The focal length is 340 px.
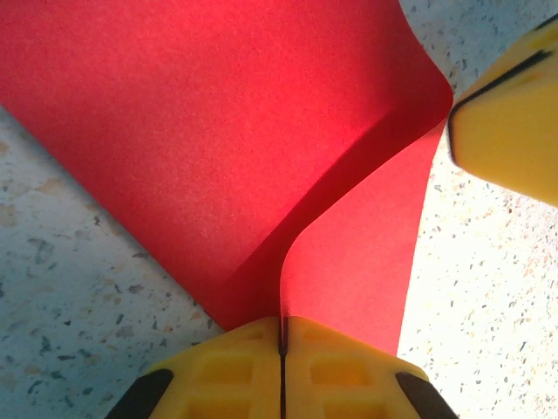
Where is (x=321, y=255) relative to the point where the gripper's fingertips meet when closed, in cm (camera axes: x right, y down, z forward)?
(1.1, -2.1, 0.2)

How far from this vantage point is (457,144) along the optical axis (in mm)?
79

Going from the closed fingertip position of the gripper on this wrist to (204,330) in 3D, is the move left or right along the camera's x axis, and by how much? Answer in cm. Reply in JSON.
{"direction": "left", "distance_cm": 2.0}

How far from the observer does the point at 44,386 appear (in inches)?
2.74

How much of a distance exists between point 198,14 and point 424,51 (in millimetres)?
69

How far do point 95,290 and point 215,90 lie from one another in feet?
0.17

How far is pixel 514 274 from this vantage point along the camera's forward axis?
0.15 m

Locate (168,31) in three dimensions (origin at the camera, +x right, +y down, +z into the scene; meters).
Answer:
(-0.023, -0.036, 0.069)

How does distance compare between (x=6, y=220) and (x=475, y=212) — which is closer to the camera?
(x=6, y=220)

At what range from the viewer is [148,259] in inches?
2.97

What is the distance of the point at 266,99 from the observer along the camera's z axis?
8.1cm

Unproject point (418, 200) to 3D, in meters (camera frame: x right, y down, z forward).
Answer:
(0.046, -0.003, 0.112)

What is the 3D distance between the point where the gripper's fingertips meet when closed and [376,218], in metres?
0.04

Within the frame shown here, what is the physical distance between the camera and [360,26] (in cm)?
9.1

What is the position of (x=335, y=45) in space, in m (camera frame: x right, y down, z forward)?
(0.015, -0.043, 0.088)

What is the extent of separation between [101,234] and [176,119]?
0.094 feet

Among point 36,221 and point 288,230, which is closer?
point 36,221

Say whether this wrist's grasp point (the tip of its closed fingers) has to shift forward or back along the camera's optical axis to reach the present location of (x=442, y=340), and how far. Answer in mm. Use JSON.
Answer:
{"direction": "forward", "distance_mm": 38}

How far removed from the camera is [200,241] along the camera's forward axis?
0.259 ft

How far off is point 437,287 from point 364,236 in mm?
45

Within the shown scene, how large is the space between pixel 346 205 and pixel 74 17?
0.246ft

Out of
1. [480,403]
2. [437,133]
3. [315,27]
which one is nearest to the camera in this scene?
[315,27]

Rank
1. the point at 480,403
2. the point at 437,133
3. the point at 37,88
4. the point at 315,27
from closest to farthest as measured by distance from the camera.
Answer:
the point at 37,88
the point at 315,27
the point at 437,133
the point at 480,403

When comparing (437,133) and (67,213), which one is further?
(437,133)

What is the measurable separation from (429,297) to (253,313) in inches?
2.78

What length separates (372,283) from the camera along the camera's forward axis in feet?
0.35

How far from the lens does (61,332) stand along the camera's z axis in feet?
0.23
